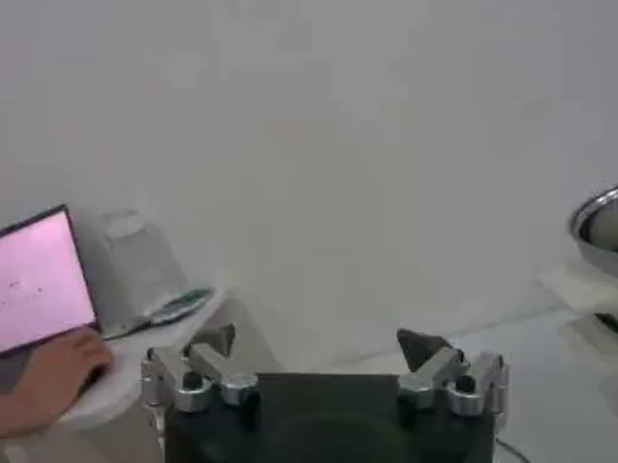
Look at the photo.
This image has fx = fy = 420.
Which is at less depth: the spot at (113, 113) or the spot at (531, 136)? The spot at (531, 136).
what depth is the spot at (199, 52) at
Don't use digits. Sixty-seven centimetres.
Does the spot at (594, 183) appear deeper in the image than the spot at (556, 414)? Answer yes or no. Yes.
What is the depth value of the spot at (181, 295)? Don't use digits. Seventy-seven centimetres.
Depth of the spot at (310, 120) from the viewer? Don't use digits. Sixty-seven centimetres.
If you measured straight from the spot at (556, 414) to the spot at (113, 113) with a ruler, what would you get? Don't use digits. Seventy-nine centimetres.
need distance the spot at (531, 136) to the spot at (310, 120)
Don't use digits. Thirty-three centimetres.
